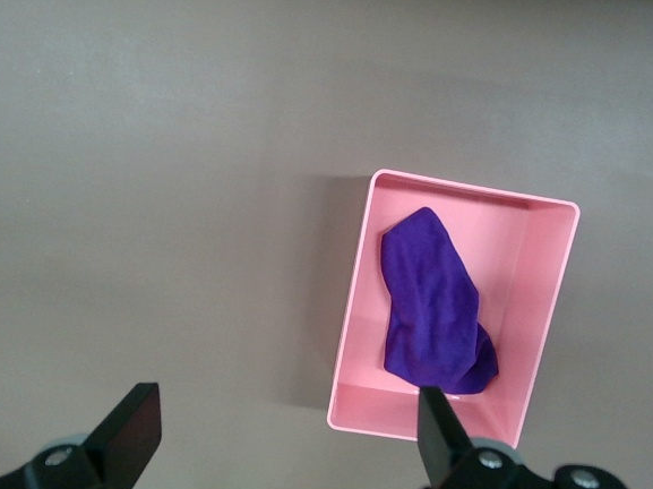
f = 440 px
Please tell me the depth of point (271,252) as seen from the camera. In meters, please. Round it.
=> 0.60 m
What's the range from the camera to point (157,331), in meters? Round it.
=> 0.62 m
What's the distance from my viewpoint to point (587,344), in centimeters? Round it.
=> 62 cm
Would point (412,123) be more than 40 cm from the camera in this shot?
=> Yes
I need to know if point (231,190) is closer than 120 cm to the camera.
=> Yes
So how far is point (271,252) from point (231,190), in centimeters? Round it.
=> 10 cm
